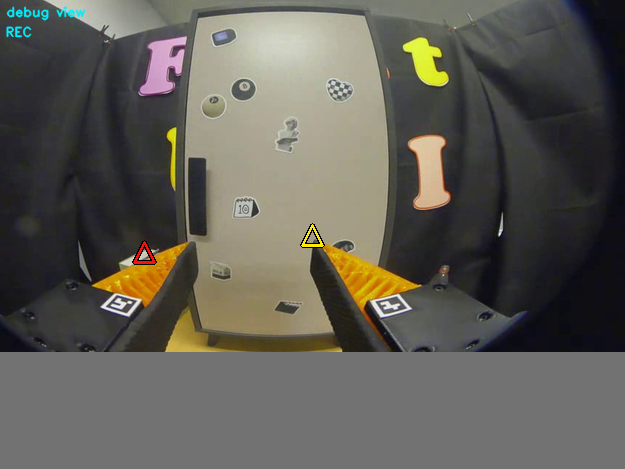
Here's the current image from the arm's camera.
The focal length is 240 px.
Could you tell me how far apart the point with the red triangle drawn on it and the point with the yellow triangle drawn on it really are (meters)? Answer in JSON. {"value_m": 0.472}
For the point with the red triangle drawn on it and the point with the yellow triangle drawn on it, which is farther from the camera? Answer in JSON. {"value": "point with the red triangle drawn on it"}
